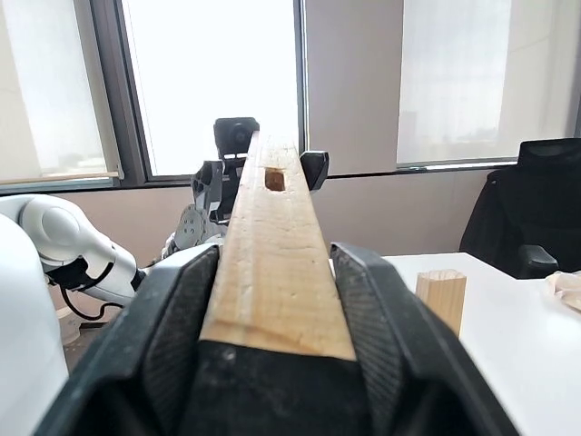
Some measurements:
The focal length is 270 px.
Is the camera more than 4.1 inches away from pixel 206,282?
No.
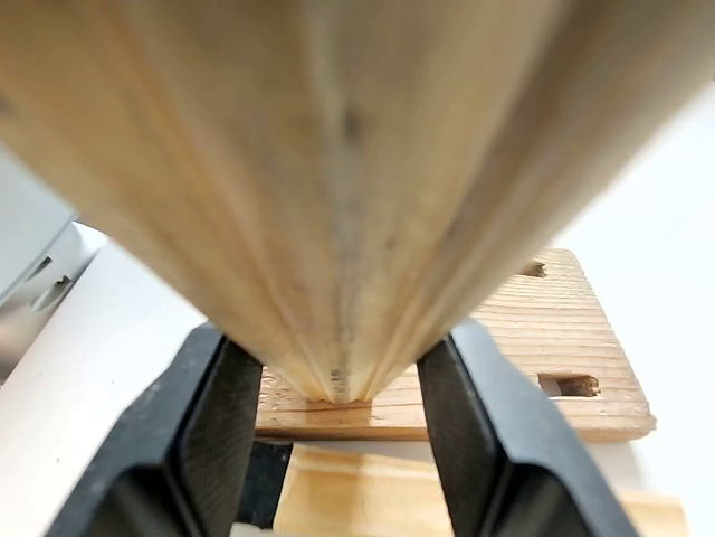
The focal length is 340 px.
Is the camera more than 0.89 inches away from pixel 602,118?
Yes.
